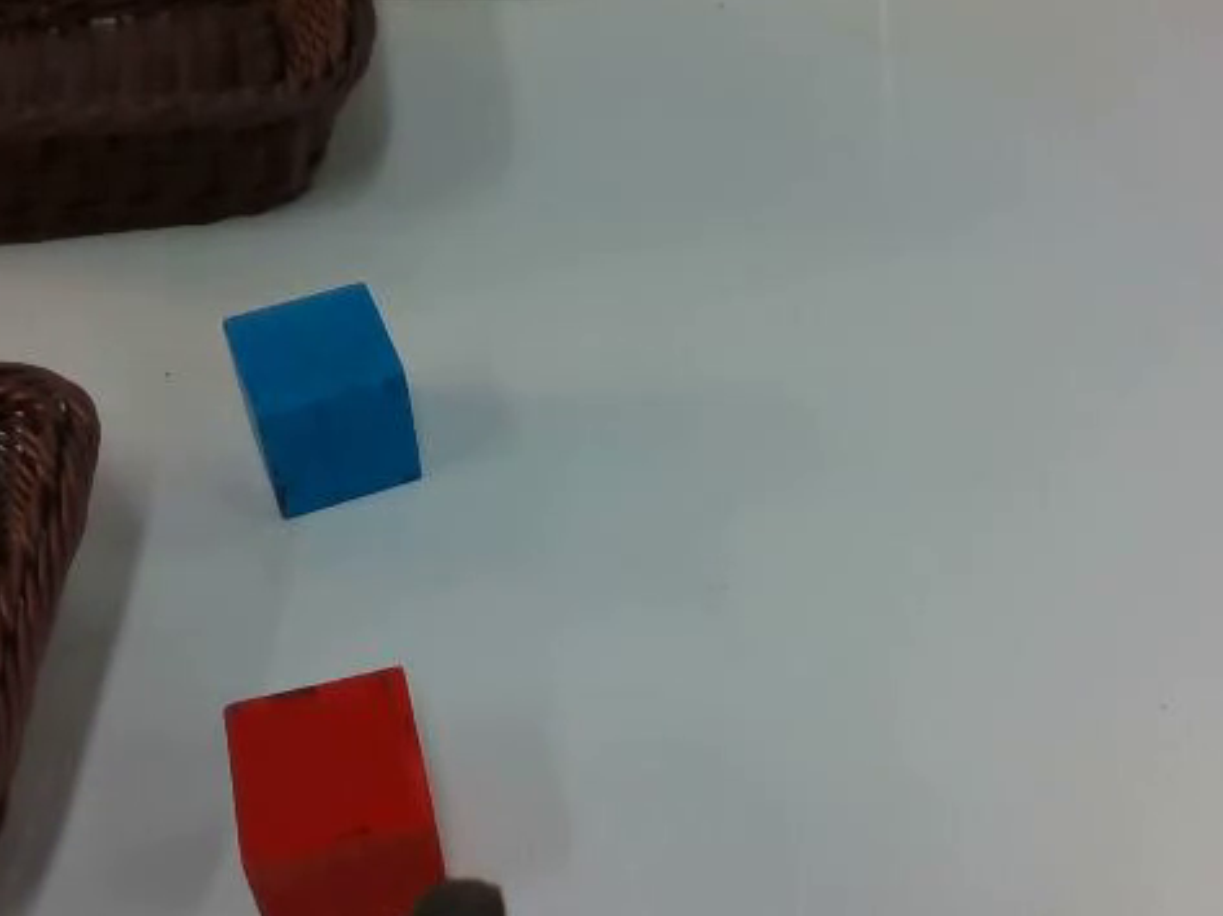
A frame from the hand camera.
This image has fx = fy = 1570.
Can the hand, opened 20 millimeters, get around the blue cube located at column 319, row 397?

no

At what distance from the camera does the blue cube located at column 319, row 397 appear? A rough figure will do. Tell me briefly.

480 millimeters.

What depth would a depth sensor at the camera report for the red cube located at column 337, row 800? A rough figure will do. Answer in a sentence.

It's roughly 390 millimeters from the lens.

